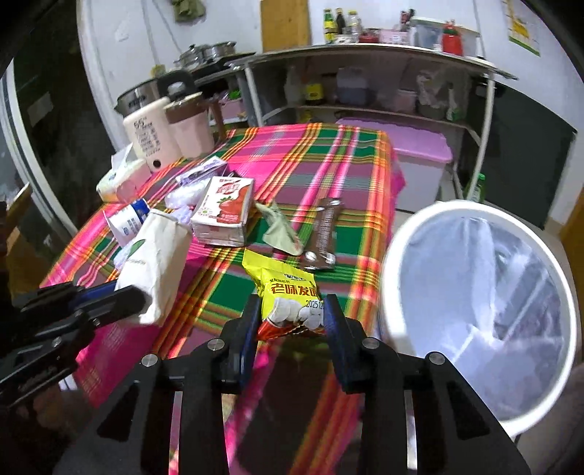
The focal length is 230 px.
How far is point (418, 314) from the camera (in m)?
0.22
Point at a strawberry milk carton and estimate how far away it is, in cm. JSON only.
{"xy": [222, 208], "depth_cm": 20.8}
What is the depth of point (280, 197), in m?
0.26
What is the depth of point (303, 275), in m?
0.12
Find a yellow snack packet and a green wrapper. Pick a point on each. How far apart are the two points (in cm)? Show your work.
Yellow snack packet: pixel (288, 292), depth: about 10.8 cm
Green wrapper: pixel (280, 230), depth: about 19.7 cm
Offset in the image plane: about 3.7 cm
Depth offset = 19.7 - 10.8 = 8.9 cm
Straight-line distance = sqrt(offset in the image plane^2 + depth offset^2) = sqrt(3.7^2 + 8.9^2) = 9.6 cm
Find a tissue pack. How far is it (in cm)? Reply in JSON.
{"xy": [117, 179], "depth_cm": 33.8}
